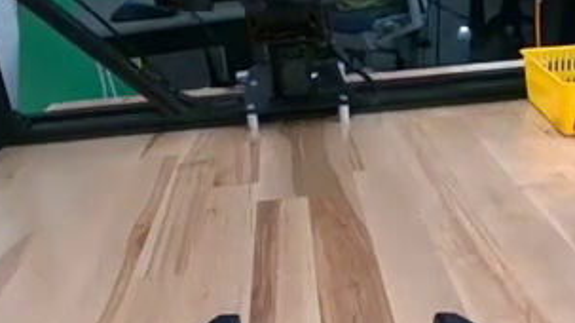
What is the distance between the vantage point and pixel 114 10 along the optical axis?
1.215 m

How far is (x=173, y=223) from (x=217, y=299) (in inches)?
4.94

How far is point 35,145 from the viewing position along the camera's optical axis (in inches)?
29.07

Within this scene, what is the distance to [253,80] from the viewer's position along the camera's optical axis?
76.1 cm

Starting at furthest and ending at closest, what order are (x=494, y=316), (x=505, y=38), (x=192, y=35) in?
(x=505, y=38) > (x=192, y=35) > (x=494, y=316)

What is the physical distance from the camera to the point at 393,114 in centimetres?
72.6

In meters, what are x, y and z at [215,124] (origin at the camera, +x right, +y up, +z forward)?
(-0.086, 0.042, 0.746)

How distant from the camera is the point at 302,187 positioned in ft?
1.828

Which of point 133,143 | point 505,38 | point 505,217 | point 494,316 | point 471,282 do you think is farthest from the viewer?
point 505,38

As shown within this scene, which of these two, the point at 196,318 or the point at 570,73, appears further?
the point at 570,73

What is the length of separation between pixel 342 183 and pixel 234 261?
0.494 ft

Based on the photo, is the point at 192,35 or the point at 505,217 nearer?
the point at 505,217

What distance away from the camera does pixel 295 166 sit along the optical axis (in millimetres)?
603

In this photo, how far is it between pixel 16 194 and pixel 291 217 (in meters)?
0.282

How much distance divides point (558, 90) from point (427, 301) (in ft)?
1.107

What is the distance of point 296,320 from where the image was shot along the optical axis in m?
0.370

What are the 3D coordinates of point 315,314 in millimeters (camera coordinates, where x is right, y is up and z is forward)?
(18, -95, 375)

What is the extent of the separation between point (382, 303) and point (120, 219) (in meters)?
0.252

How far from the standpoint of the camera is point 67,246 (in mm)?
489

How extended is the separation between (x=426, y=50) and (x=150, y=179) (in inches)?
103.43

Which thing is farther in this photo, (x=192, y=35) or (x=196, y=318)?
(x=192, y=35)

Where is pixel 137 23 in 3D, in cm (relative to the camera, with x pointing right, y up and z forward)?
(-27.5, 24.8, 116.5)

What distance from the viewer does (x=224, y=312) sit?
1.264ft
